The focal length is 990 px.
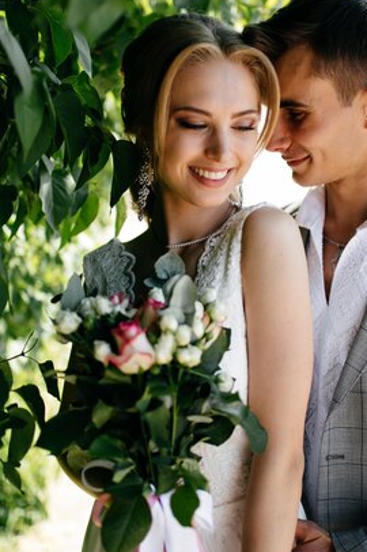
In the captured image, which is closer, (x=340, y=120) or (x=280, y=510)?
(x=280, y=510)

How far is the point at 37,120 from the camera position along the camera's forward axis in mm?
1099

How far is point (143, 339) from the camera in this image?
1.35 meters

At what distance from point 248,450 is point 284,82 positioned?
86cm

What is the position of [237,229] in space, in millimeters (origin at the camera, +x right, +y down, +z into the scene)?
(100, -88, 1841)

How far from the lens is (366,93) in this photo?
2216 mm

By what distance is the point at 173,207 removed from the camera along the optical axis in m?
2.04

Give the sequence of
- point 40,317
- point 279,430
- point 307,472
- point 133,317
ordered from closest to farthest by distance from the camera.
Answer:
point 133,317 → point 279,430 → point 307,472 → point 40,317

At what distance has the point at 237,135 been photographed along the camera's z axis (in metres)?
1.87

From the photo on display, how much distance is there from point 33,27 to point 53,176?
0.32 meters

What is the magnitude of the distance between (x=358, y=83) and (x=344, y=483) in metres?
0.88

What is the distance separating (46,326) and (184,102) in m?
2.41

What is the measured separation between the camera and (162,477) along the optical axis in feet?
4.52

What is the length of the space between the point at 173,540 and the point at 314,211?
1.06 metres

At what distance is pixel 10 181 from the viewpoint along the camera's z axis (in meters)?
1.67

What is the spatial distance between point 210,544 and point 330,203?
0.89 metres

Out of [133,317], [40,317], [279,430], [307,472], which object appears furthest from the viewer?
[40,317]

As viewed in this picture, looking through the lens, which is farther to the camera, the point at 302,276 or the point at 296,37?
the point at 296,37

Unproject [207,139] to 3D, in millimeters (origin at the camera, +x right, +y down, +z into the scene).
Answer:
(45, -257, 1848)

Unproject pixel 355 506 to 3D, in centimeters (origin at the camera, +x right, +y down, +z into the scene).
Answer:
(36, 49, 210)

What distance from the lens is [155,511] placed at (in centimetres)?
155

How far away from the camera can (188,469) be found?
4.58 feet
